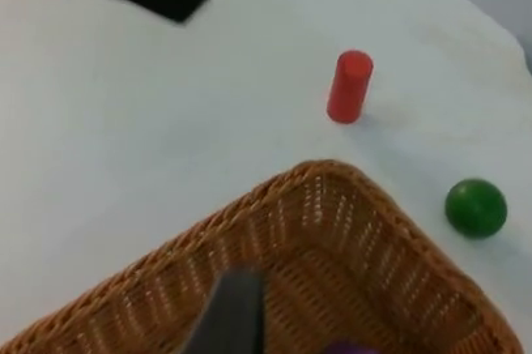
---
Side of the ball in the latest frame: right.
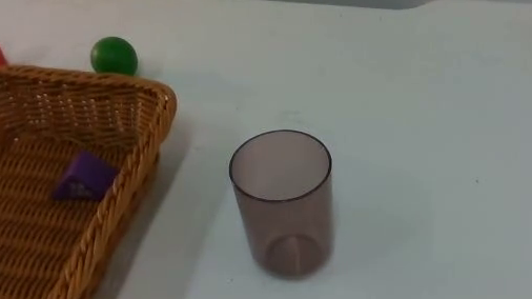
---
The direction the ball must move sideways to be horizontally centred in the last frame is right.
